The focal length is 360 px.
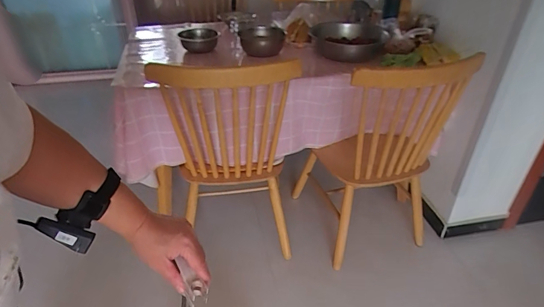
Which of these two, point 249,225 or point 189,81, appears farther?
point 249,225

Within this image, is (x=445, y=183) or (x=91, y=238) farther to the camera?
(x=445, y=183)

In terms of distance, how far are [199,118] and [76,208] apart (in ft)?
2.581

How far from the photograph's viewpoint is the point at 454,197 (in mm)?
1501

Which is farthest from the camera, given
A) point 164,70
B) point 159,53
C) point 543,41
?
point 159,53

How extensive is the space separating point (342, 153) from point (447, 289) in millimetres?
727

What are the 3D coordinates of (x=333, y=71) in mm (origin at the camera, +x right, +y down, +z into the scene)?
(259, -345, 1512)

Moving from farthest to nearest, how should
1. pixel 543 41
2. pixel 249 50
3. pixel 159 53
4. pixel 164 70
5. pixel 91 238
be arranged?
pixel 159 53 → pixel 249 50 → pixel 543 41 → pixel 164 70 → pixel 91 238

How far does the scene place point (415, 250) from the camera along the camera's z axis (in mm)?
1602

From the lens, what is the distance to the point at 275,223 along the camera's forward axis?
4.951ft

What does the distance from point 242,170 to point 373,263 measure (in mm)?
768

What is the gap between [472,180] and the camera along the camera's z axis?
4.888 feet

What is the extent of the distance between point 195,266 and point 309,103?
913mm

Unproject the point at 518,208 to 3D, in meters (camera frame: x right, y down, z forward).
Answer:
(1.120, 0.250, 1.635)

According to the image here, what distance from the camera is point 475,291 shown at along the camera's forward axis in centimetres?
151.7

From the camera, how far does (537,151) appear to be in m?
1.470

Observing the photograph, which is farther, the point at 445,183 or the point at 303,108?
the point at 445,183

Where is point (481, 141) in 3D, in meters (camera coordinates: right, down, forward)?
(0.830, -0.049, 1.428)

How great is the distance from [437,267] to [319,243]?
51.1 cm

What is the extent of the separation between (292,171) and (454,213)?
2.393 feet

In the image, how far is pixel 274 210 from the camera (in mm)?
1457

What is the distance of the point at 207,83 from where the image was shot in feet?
3.292

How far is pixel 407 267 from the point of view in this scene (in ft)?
5.192
